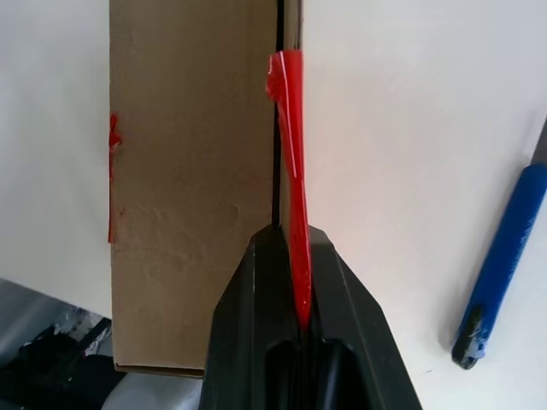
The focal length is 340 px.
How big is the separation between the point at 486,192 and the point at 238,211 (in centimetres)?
16.3

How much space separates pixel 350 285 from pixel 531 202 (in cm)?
17.2

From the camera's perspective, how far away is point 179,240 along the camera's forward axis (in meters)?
0.10

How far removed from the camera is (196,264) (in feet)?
0.34

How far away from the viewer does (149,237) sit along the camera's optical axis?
105mm

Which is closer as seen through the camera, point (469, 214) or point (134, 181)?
point (134, 181)

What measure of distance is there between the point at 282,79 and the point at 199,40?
54mm

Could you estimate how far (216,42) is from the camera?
10.2 cm

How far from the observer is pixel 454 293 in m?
0.20

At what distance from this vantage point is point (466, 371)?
7.70 inches

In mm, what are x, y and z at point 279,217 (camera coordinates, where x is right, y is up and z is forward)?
(4, -4, 98)

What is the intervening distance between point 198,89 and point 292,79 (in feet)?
0.16

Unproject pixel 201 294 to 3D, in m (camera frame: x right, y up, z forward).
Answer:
(-0.020, -0.028, 0.105)

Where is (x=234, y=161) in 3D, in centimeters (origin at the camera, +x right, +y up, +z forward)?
(-1.0, 1.3, 10.2)

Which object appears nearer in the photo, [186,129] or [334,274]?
[334,274]

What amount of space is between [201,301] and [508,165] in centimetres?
18.8

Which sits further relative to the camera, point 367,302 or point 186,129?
point 186,129

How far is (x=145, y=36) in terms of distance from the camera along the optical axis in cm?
10.4

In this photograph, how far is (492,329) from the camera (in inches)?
7.57

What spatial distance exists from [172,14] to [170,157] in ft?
0.15

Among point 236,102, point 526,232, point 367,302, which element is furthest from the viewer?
point 526,232

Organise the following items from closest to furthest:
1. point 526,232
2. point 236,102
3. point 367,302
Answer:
point 367,302 → point 236,102 → point 526,232

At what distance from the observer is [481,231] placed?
0.19 m
